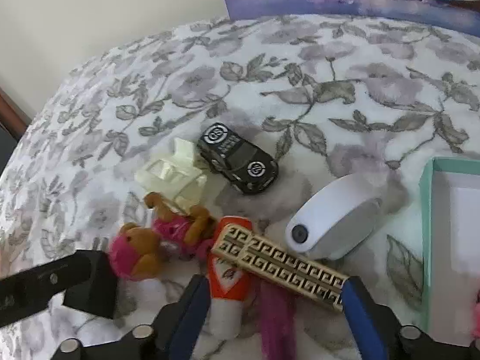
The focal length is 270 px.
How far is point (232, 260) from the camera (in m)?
0.143
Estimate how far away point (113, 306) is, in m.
0.175
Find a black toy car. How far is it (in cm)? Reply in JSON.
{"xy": [246, 164], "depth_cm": 18.7}
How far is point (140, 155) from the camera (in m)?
0.243
